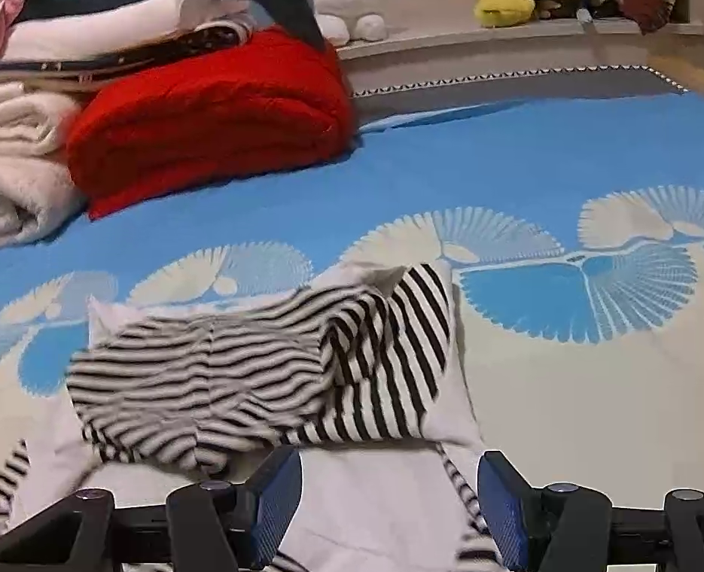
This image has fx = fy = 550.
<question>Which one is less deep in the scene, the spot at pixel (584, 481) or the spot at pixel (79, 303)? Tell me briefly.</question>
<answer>The spot at pixel (584, 481) is closer to the camera.</answer>
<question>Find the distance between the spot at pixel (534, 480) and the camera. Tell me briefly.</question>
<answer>14.6 inches or so.</answer>
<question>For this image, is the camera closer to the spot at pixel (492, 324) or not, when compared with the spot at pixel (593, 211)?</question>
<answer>yes</answer>
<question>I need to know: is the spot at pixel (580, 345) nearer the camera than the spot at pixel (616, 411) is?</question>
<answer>no</answer>
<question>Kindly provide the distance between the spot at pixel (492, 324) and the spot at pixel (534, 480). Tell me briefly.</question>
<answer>Somewhere around 7.8 inches.</answer>
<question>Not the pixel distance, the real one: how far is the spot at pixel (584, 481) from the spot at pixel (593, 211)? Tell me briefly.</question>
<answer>About 17.6 inches.</answer>
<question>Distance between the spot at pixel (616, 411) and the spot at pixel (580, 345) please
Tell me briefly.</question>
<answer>It comes to 3.5 inches.</answer>
